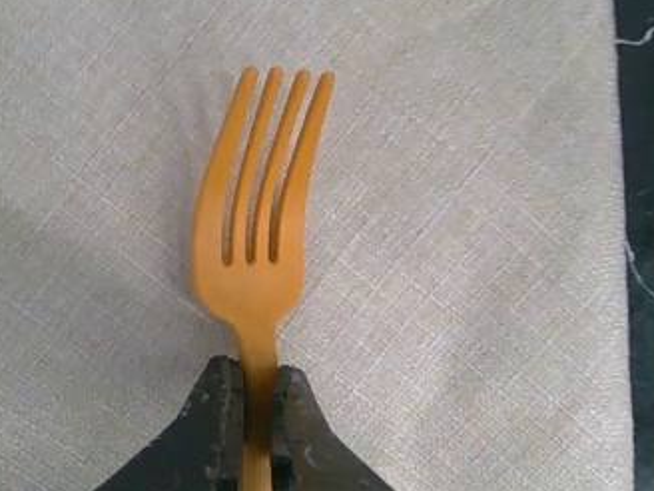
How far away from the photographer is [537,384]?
17.8 cm

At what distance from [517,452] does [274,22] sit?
0.107 m

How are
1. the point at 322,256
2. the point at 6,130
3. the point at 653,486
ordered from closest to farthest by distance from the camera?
the point at 6,130, the point at 322,256, the point at 653,486

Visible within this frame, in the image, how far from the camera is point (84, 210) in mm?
142

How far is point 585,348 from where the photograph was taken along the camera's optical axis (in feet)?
0.595

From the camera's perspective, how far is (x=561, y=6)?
6.86 inches

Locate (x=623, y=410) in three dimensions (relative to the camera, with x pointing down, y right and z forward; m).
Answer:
(0.039, 0.070, 0.186)

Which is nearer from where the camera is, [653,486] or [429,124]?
[429,124]

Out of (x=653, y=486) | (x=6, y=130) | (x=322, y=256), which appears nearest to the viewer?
(x=6, y=130)

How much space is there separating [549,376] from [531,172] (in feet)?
0.151

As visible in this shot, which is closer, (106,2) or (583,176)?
(106,2)

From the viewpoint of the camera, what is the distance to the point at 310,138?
146mm

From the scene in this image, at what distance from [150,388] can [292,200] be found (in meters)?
0.046

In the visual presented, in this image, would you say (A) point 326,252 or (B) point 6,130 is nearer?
(B) point 6,130

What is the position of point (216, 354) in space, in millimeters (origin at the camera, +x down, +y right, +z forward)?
(22, -22, 153)

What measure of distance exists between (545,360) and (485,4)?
0.079 m

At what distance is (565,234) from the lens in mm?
178

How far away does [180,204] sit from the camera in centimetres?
14.8

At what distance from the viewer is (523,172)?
174 mm

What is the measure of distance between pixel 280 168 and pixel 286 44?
26 millimetres

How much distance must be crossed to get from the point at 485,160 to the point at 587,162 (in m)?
0.025

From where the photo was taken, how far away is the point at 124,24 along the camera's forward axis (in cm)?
14.3

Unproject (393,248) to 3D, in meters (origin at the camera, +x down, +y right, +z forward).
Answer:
(0.001, 0.014, 0.164)
